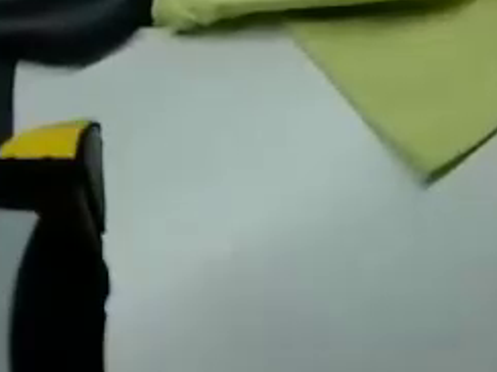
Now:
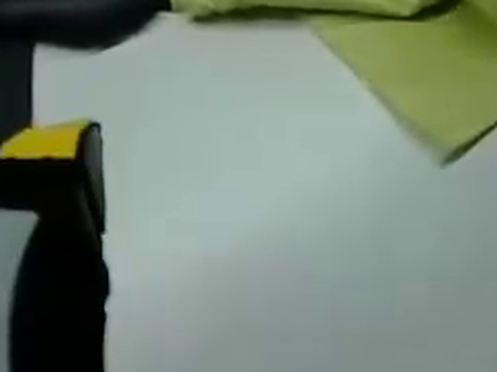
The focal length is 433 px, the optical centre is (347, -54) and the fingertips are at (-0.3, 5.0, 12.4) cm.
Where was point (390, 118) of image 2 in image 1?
[374, 135]
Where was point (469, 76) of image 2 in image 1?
[457, 87]
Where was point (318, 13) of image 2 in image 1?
[301, 23]
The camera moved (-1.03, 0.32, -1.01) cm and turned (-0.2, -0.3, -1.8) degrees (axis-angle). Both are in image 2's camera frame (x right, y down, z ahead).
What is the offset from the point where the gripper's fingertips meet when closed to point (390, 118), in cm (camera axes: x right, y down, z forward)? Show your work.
Same point in image 1: (374, 135)
Lens distortion: too large to triangulate
Depth by eye ≈ 21.5 cm
Right of the camera ≈ 2.3 cm
Down from the camera ≈ 9.1 cm
Offset = (right, down, depth) − fingertips = (2.3, 9.1, 21.5) − (-0.3, 5.0, 12.4) = (2.6, 4.1, 9.1) cm
If I closed now, would that point be between the fingertips? no
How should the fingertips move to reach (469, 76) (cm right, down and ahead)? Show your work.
Same point in image 1: (457, 87)
Lens distortion: too large to triangulate
Depth by eye ≈ 23.9 cm
Right of the camera ≈ 7.2 cm
Down from the camera ≈ 7.7 cm
Offset = (right, down, depth) − fingertips = (7.2, 7.7, 23.9) − (-0.3, 5.0, 12.4) = (7.5, 2.7, 11.5) cm
If I closed now, would that point be between the fingertips? no
